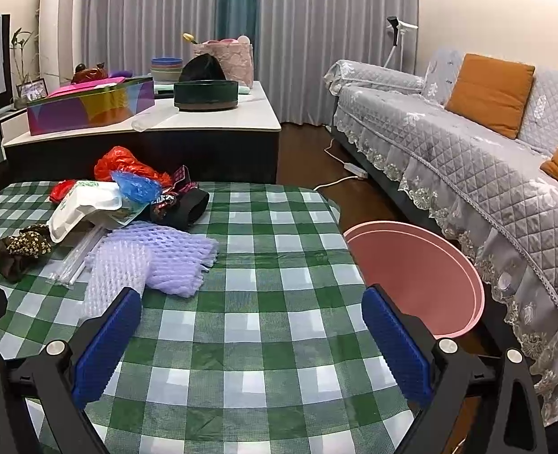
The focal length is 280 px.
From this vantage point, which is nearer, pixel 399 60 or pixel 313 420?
pixel 313 420

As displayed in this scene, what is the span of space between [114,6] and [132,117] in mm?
2113

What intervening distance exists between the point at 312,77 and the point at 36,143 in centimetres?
210.3

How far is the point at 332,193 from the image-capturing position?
3.842ft

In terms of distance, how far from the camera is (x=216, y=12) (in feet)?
5.26

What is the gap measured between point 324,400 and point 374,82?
1854mm

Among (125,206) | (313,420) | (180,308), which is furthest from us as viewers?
(125,206)

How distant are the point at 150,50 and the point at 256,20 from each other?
2.911 feet

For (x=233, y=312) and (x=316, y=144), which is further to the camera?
(x=316, y=144)

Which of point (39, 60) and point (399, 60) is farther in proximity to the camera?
point (399, 60)

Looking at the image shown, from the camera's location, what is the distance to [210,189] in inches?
17.08

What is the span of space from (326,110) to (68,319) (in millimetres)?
2338

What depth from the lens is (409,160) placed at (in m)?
0.88

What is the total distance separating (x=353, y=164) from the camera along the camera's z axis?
147.7 cm

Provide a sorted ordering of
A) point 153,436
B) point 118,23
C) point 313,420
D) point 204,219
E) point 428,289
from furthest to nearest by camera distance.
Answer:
point 118,23 → point 428,289 → point 204,219 → point 313,420 → point 153,436

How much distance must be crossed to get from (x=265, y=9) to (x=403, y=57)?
1.21 m

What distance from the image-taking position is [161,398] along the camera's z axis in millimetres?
161

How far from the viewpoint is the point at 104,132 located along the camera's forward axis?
1.233ft

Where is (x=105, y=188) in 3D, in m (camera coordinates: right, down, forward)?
(-0.241, -0.053, 0.327)

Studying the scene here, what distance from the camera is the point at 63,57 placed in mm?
1236

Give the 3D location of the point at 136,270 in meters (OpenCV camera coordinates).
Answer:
(-0.129, 0.041, 0.225)

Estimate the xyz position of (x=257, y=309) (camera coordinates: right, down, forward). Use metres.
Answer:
(-0.018, 0.077, 0.247)

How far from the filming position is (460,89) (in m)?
1.12
